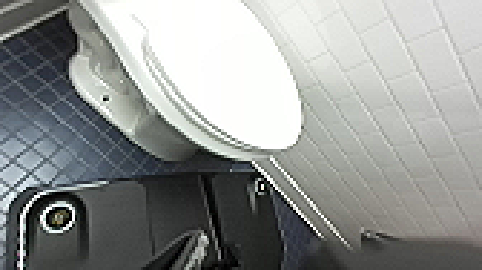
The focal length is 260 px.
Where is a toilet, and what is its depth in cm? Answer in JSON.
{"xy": [179, 70], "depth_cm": 49.0}
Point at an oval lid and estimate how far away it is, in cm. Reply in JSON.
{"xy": [213, 53], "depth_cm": 55.9}
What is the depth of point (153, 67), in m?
0.477
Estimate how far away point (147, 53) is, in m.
0.473
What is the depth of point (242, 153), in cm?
62.1
